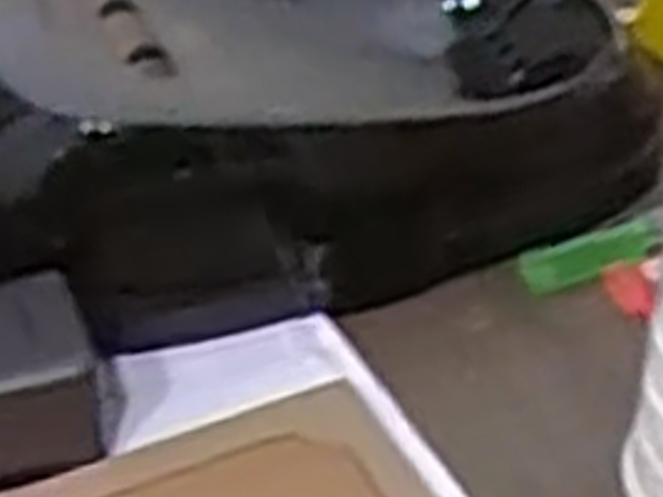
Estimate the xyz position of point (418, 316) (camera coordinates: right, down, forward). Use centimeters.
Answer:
(3.2, 2.5, 68.8)

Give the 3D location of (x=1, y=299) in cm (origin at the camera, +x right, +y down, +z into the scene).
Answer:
(-11.1, 1.7, 61.4)

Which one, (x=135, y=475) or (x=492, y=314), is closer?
(x=135, y=475)

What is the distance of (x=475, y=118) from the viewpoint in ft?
2.283

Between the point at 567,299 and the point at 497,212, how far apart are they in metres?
0.042

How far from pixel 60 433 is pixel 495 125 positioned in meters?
0.207

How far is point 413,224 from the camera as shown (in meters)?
0.691

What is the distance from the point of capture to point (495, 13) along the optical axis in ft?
2.435

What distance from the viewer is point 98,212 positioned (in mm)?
671

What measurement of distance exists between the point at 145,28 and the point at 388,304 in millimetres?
140

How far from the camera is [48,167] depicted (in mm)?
661

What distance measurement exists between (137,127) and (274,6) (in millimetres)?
104

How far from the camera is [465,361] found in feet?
2.239

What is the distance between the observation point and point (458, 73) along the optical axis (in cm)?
74.3

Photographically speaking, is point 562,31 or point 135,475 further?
point 562,31

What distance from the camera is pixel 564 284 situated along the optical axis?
2.302ft

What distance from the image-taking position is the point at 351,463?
61.6cm

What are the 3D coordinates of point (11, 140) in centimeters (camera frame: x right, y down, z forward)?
(-11.5, -3.9, 65.4)

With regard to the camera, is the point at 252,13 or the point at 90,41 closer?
the point at 90,41

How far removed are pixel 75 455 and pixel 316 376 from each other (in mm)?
90

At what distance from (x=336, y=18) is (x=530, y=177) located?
10.1 centimetres
